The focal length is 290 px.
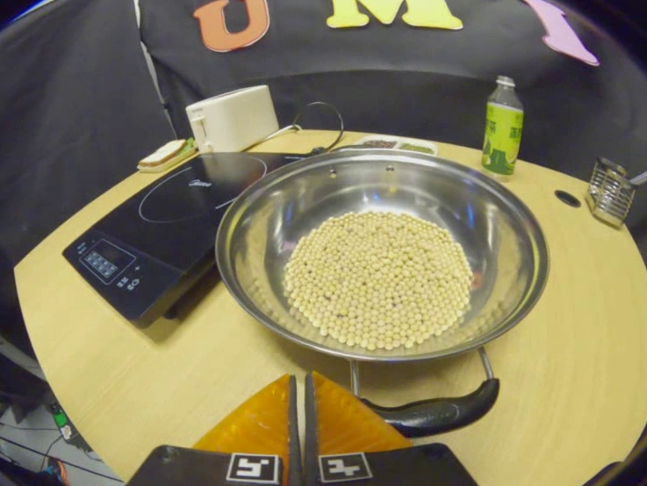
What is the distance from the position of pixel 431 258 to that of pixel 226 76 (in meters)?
0.930

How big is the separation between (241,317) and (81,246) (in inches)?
11.45

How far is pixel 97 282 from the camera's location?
238 millimetres

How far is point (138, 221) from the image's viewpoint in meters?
0.328

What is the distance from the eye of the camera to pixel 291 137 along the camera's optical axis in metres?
0.701

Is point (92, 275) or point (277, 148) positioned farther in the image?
point (277, 148)

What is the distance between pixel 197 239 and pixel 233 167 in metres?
0.202

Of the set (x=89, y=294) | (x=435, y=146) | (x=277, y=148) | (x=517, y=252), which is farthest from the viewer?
(x=277, y=148)

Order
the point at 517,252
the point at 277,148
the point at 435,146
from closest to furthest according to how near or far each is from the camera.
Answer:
the point at 517,252, the point at 435,146, the point at 277,148

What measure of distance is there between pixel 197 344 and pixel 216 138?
1.696 ft

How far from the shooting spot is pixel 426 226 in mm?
297

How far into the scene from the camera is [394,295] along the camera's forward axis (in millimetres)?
239

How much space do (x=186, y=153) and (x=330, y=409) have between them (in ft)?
2.426

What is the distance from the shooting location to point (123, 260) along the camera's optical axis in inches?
10.36

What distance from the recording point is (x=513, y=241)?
8.77 inches

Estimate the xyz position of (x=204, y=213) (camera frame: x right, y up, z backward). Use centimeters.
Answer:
(-14.5, 4.4, -32.3)

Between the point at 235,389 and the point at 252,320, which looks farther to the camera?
the point at 252,320

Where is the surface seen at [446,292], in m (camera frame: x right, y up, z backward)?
(0.112, -0.048, -0.235)

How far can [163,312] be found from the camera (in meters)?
0.224

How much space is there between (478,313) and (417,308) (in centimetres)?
5.4

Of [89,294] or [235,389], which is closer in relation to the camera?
[235,389]

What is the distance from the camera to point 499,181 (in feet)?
1.395

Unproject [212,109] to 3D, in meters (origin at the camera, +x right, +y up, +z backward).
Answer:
(-0.226, 0.330, -0.507)
